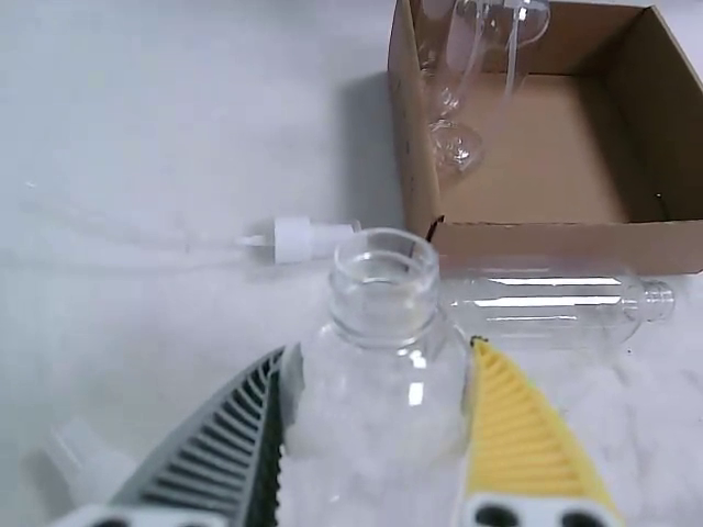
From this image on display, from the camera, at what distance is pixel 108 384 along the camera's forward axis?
0.688 feet

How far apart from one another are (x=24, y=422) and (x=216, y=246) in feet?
0.35

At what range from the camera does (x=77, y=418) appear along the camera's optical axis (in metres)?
0.20

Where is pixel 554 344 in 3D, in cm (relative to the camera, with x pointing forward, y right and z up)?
(23.9, 9.7, -3.8)

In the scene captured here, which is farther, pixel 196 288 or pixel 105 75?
pixel 105 75

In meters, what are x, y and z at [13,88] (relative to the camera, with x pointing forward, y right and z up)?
(0.286, -0.196, 0.103)

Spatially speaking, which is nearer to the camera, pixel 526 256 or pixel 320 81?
pixel 526 256

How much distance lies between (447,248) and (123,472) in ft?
0.53

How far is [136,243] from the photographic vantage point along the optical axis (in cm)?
24.5

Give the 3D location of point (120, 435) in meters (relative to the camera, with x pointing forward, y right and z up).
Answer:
(0.201, -0.093, -0.068)

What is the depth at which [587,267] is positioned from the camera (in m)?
0.24

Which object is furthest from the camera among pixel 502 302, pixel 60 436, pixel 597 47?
pixel 597 47

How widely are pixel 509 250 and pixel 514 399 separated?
13.2cm

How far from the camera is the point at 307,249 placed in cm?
24.5

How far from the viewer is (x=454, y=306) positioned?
24.2 cm

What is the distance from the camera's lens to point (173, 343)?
22.2 centimetres

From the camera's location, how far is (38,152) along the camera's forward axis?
266 mm

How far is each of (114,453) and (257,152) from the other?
0.17m

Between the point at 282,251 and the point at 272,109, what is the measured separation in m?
0.11

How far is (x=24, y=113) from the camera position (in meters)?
0.28

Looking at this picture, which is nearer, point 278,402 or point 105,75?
point 278,402

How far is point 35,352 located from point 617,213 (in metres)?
0.30

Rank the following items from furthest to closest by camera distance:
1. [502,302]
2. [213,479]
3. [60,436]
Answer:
[502,302] > [60,436] > [213,479]
